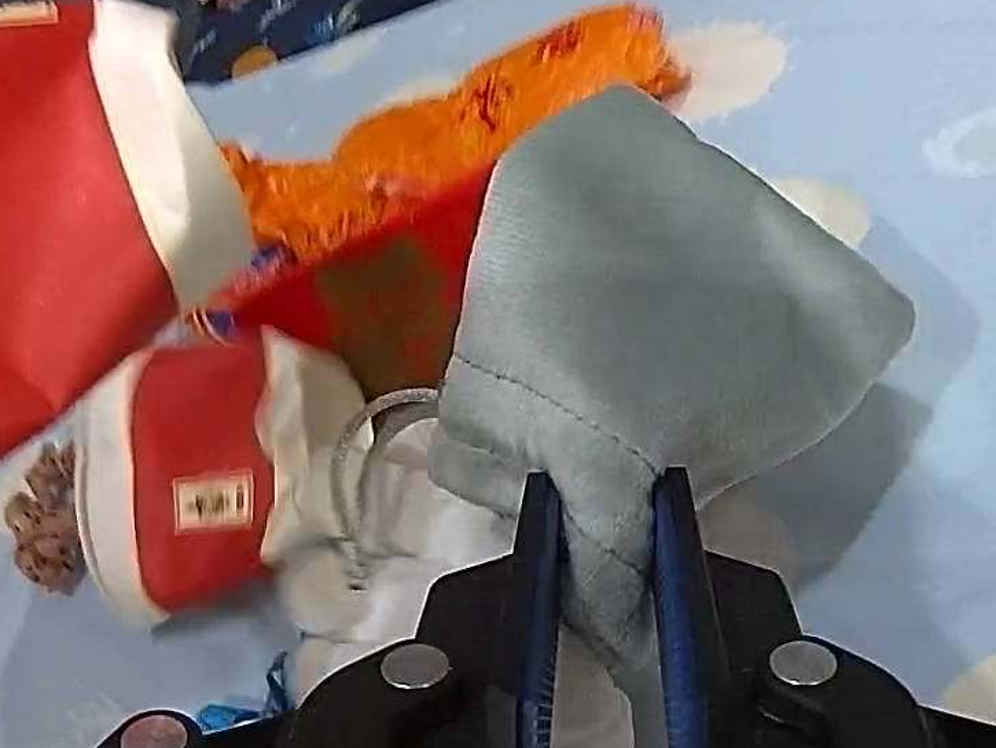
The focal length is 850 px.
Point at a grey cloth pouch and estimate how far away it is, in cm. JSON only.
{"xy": [653, 314], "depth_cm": 12.6}
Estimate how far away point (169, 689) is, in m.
0.21
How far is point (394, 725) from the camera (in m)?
0.07
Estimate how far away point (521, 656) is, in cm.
8.1
